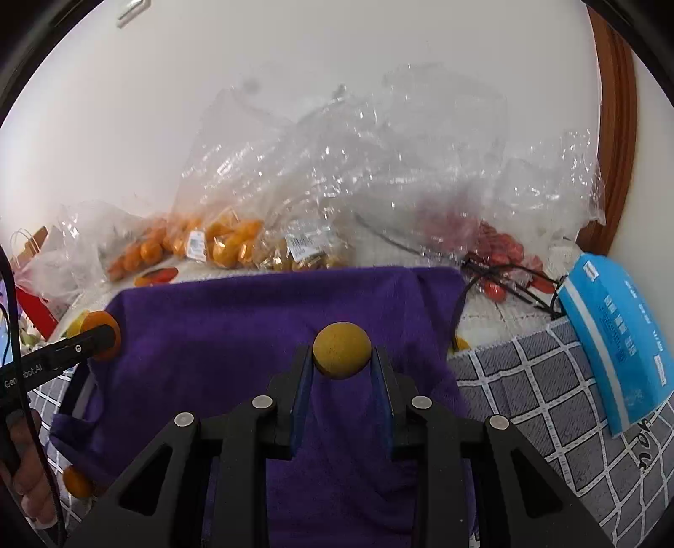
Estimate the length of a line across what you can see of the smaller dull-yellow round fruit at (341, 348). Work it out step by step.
Actual size ≈ 2.5 cm
Edge pixels: (329, 324), (354, 374)
Size in pixels = √((354 − 329)² + (374 − 324)²) = 56 px
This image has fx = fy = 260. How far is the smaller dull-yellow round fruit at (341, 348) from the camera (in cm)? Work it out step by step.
Distance from the camera = focal length × actual size / size in pixels = 260 × 2.5 / 56 = 11.6 cm
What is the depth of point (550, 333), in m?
0.171
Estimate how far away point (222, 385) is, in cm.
17.7
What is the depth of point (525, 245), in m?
0.244
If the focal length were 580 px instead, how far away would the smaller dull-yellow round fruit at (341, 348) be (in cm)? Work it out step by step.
Distance from the camera = focal length × actual size / size in pixels = 580 × 2.5 / 56 = 25.9 cm
